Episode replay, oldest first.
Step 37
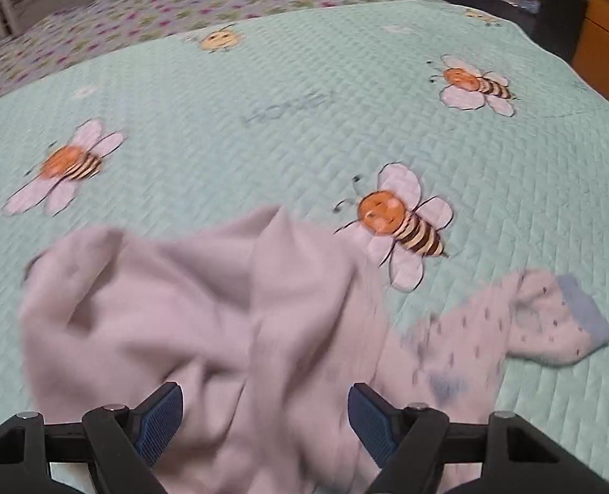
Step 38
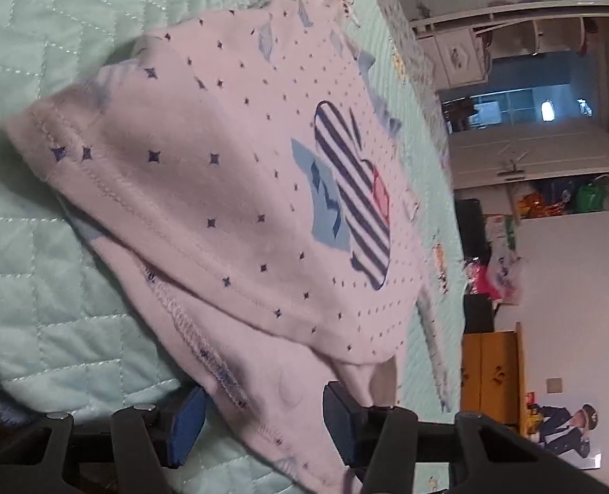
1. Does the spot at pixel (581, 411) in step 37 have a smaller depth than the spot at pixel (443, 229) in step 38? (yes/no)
Yes.
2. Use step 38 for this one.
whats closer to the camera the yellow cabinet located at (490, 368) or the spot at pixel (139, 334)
The spot at pixel (139, 334).
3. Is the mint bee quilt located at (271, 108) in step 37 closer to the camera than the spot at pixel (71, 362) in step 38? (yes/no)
No.
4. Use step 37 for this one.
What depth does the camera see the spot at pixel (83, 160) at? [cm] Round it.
44 centimetres.
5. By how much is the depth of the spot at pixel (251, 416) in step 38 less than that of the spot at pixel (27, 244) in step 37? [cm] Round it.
19 centimetres.
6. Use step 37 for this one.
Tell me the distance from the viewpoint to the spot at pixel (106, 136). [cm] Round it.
47 centimetres.
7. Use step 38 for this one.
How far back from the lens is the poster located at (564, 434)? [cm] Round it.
149 centimetres.
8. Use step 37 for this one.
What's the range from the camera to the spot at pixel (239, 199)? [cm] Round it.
38 centimetres.
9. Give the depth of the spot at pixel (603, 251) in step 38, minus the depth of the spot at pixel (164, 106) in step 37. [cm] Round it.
155 centimetres.
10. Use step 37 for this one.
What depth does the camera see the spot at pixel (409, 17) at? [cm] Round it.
72 centimetres.
